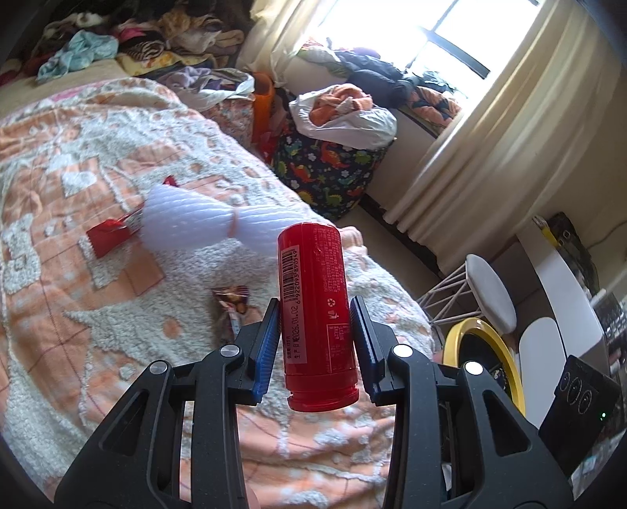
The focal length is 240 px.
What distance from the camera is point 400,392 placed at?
0.213 feet

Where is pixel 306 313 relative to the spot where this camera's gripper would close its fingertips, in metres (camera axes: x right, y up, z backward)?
(-0.003, 0.007, 0.028)

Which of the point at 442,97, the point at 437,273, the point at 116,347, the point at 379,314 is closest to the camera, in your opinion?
the point at 116,347

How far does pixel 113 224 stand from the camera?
13.9 cm

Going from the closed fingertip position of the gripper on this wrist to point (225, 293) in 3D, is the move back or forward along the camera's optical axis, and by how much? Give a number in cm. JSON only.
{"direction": "forward", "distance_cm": 5.1}

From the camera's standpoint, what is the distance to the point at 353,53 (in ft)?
3.753

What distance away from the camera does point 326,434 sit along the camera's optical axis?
0.145 m

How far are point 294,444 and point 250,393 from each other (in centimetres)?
11.4

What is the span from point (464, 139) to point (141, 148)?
1.195 meters

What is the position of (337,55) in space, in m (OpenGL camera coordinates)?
(0.153, 1.235, -1.157)

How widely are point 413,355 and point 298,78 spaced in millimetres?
1643

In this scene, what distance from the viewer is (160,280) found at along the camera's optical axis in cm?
16.3

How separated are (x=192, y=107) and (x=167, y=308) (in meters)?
1.037

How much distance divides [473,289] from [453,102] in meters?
0.994

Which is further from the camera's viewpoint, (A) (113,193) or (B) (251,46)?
(B) (251,46)

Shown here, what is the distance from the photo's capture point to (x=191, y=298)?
16.9cm

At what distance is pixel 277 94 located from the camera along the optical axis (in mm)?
1290

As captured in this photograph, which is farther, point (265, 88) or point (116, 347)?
point (265, 88)

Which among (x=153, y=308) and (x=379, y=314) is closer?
(x=153, y=308)

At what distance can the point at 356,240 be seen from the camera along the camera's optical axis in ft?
1.122

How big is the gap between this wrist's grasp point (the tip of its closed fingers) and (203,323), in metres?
0.090

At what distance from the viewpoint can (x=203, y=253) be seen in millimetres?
199

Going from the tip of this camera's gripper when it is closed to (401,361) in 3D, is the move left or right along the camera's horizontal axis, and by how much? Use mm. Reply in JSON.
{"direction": "right", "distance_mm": 30}

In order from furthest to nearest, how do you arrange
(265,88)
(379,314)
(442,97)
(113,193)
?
1. (265,88)
2. (442,97)
3. (379,314)
4. (113,193)

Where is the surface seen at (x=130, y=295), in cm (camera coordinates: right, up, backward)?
(-13.6, -3.4, -13.9)

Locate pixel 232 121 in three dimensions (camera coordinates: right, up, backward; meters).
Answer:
(-0.398, 0.631, -1.022)

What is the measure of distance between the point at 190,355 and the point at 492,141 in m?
1.299
